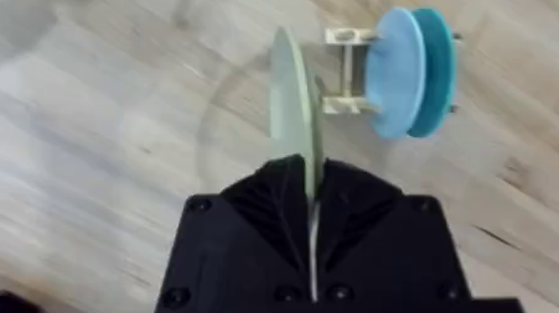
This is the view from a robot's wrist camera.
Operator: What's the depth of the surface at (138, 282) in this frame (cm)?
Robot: 48.8 cm
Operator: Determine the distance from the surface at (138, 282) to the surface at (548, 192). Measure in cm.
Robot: 45.5 cm
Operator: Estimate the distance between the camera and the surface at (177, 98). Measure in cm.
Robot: 44.9 cm
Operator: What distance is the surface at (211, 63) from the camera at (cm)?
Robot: 44.4 cm
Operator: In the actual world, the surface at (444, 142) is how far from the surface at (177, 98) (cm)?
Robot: 27.8 cm
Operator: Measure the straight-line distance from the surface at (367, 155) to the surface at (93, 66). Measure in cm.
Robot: 28.4 cm
